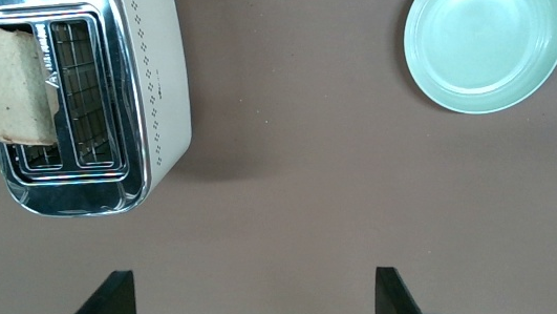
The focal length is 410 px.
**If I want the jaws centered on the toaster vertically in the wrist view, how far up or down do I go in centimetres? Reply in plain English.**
From the hand camera's perspective, the toaster is offset from the gripper centerline by 13.6 cm up.

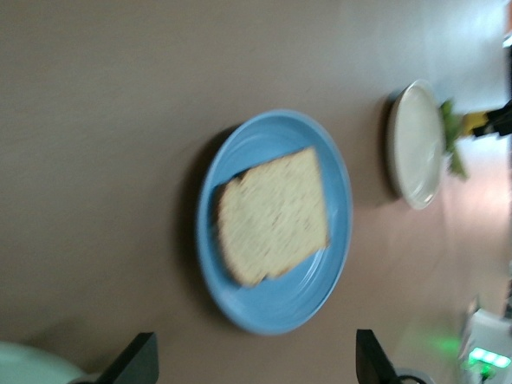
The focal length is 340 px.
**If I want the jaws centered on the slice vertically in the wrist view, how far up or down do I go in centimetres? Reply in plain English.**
From the hand camera's perspective, the slice is offset from the gripper centerline by 4.6 cm up.

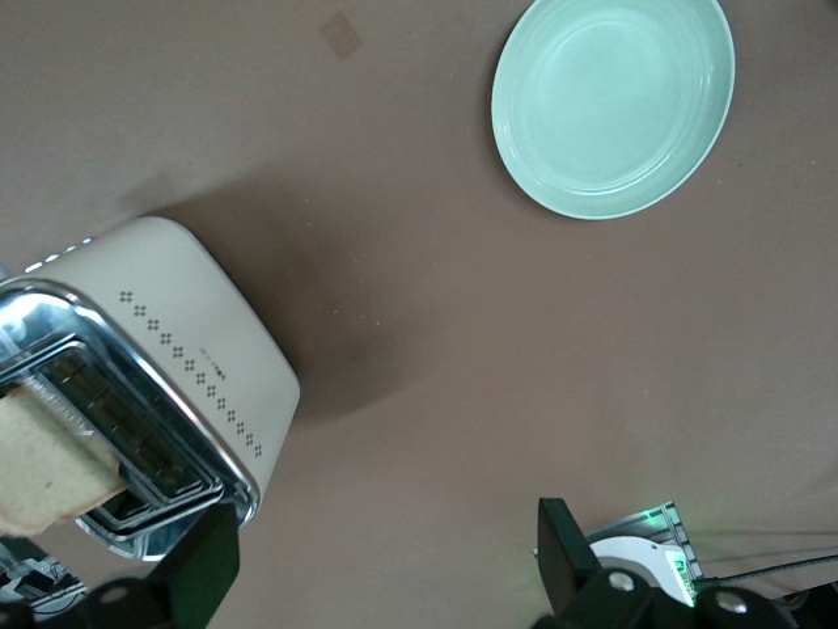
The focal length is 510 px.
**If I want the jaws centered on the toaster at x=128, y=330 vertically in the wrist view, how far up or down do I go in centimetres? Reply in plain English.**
From the hand camera's perspective, the toaster is offset from the gripper centerline by 3.8 cm up.

